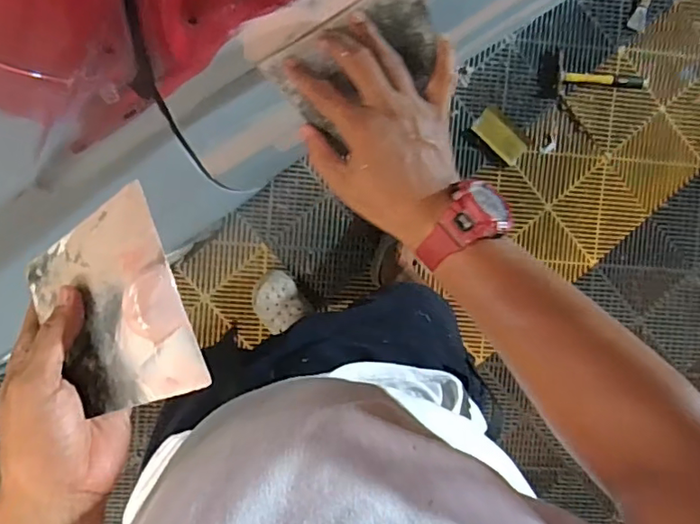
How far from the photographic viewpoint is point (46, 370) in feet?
1.136

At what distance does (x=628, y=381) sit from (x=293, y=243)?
1.144m

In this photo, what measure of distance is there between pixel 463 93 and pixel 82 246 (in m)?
1.156

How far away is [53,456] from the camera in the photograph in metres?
0.343

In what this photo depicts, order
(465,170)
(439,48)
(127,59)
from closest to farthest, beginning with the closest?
(127,59) → (439,48) → (465,170)

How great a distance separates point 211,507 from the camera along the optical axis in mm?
325

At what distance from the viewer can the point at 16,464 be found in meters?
0.338

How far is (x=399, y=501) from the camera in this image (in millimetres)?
322

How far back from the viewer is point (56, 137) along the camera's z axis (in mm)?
425

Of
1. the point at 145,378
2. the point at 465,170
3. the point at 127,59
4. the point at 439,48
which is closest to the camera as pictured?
the point at 145,378

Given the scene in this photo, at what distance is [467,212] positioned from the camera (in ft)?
1.345

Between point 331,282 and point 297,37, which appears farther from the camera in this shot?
point 331,282

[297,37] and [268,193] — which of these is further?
[268,193]

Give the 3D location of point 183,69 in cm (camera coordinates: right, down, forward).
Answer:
(-13.1, -15.2, 44.1)

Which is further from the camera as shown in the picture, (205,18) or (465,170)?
(465,170)

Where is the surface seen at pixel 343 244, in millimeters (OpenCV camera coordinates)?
(-16, -45, 1429)

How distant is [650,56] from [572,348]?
1320 millimetres

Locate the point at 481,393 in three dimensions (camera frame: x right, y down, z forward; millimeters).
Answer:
(147, 146, 618)

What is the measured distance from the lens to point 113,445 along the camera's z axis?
38.4cm

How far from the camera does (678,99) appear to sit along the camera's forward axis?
1387 mm

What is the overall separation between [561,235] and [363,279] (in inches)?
21.23

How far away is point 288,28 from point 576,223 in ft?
3.901

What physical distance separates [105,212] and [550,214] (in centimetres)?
126.6
